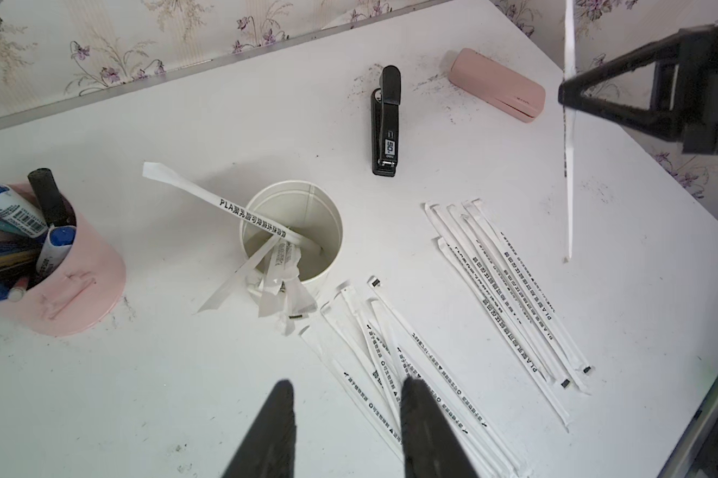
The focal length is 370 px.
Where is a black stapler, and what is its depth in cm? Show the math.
Pixel: (386, 94)
Endpoints: (383, 175), (387, 65)
Size in the image = sqrt((387 - 383)**2 + (175 - 65)**2) = 110 px
Real size ~ 15.2 cm
Distance = focal length * real size / size in the image = 370 * 15.2 / 110 = 51.1 cm
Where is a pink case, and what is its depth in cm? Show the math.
Pixel: (480, 76)
Endpoints: (454, 62), (542, 109)
Size in the image = sqrt((542 - 454)**2 + (109 - 62)**2) = 100 px
Real size ~ 16.4 cm
Distance = focal length * real size / size in the image = 370 * 16.4 / 100 = 60.7 cm
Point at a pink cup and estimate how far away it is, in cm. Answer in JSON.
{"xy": [71, 300], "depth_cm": 30.0}
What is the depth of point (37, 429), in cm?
31.3
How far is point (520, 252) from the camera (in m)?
0.498
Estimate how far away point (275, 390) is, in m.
0.086
